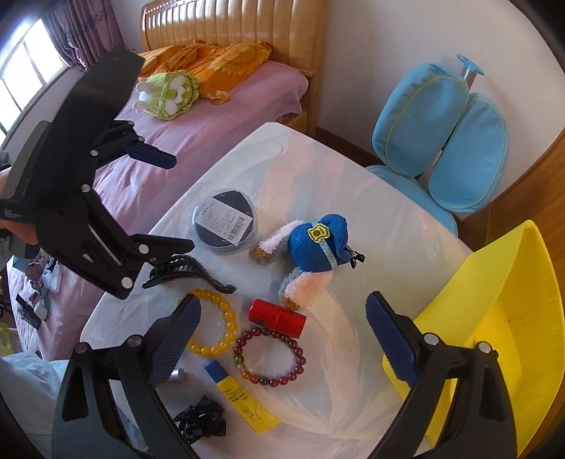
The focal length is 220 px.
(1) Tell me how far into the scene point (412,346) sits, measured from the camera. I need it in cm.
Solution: 6.8cm
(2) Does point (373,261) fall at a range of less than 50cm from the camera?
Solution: yes
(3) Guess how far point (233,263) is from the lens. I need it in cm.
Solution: 23.7cm
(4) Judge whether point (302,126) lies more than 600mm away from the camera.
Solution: yes
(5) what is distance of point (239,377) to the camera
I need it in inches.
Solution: 7.5in
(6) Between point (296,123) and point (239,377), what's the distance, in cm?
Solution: 106.8cm
